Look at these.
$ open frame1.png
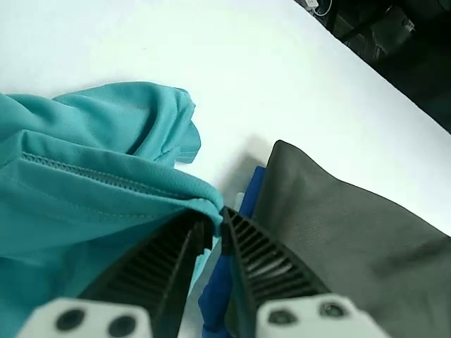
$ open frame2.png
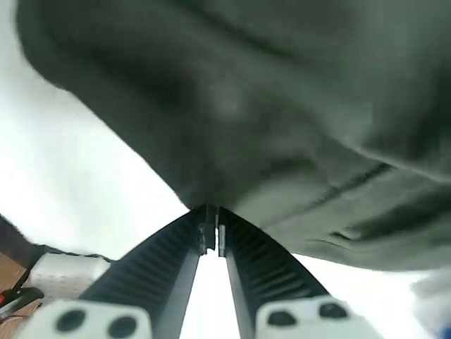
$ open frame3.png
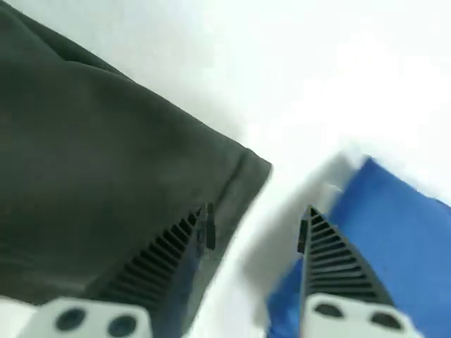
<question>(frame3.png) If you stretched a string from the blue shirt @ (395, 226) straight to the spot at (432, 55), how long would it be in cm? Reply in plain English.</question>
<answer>A straight line from the blue shirt @ (395, 226) to the spot at (432, 55) would be 12.4 cm long.</answer>
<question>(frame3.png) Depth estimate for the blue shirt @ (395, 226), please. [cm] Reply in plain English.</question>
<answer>Seen from the camera, the blue shirt @ (395, 226) lies at a depth of 18.5 cm.</answer>
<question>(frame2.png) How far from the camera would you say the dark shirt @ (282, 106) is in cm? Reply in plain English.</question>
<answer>The camera is separated from the dark shirt @ (282, 106) by 13.6 cm.</answer>
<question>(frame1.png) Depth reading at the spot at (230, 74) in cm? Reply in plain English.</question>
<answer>The distance between the lens and the spot at (230, 74) is 26.9 cm.</answer>
